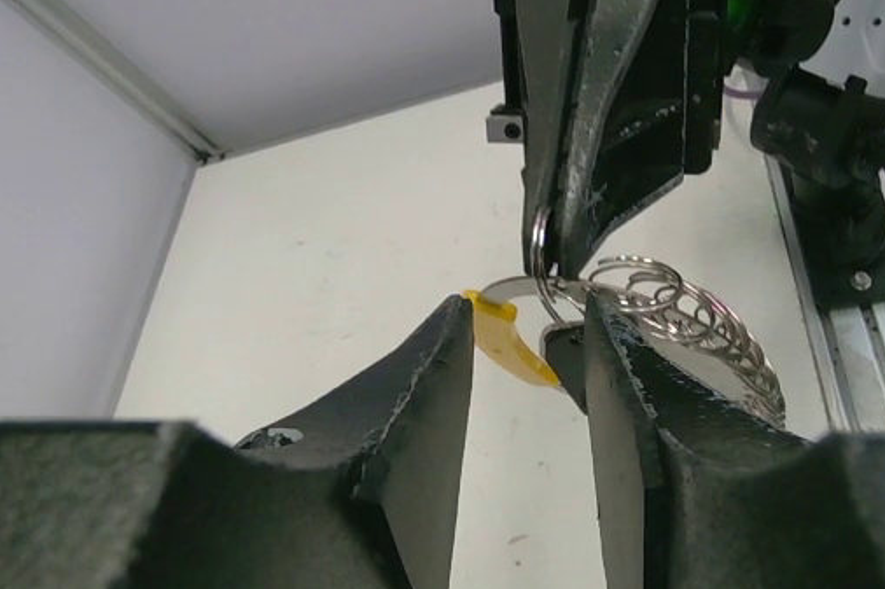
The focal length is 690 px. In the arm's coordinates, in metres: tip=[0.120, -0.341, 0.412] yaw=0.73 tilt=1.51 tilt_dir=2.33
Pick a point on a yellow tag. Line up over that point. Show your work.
Yellow tag: pixel (497, 334)
Going straight down, the gripper lands at: (560, 346)
Error right in the picture ≈ -0.023 m
Error up in the picture ≈ 0.012 m
Picture right, in the arm's axes = (cos(yaw), sin(yaw)) = (cos(0.73), sin(0.73)) = (0.745, 0.667)
Picture up, in the arm's axes = (-sin(yaw), cos(yaw)) = (-0.667, 0.745)
Move = error right × picture right + error up × picture up = -0.023 × (0.745, 0.667) + 0.012 × (-0.667, 0.745) = (-0.025, -0.006) m
Goal = tip + move = (0.120, -0.341) + (-0.025, -0.006) = (0.095, -0.347) m
Length of the move = √((-0.025)² + (-0.006)²) = 0.026 m
Already lined up (within 0.02 m)? 0.026 ≥ 0.02, so no
